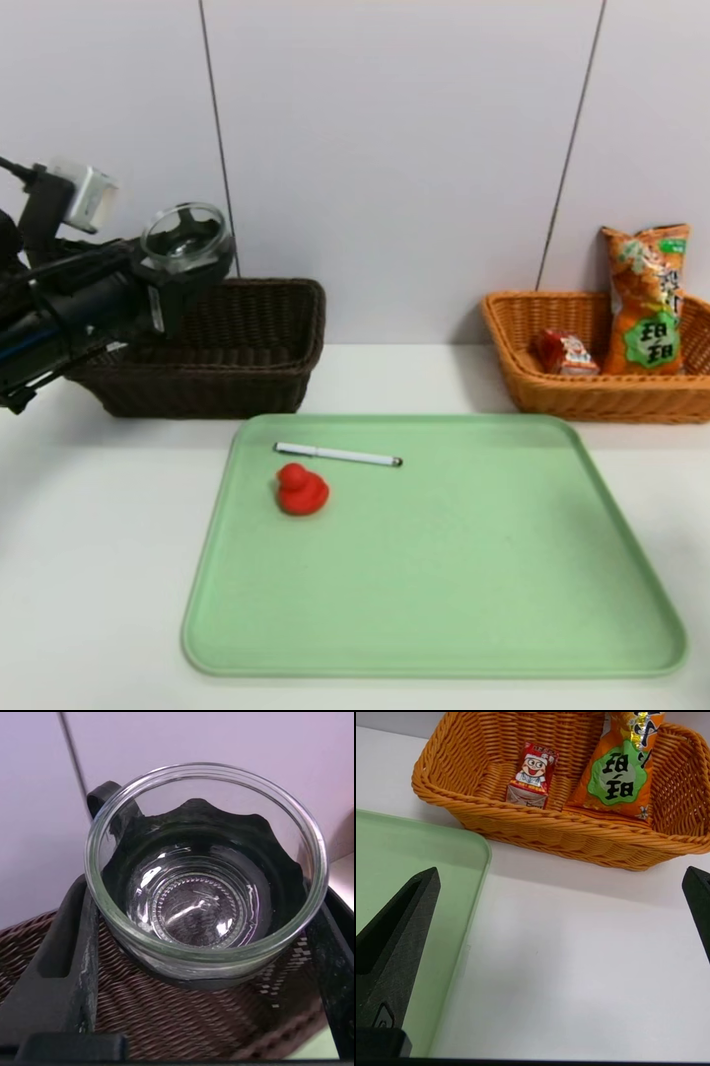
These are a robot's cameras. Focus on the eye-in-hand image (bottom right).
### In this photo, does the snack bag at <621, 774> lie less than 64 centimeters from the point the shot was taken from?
yes

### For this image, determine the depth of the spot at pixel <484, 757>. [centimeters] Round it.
Roughly 42 centimeters from the viewpoint.

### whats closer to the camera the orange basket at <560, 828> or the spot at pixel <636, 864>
The orange basket at <560, 828> sits closer.

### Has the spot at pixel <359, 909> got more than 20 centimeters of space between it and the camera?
yes

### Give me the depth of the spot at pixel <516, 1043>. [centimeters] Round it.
26 centimeters.

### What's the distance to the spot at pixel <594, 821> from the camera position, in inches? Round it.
Maybe 11 inches.

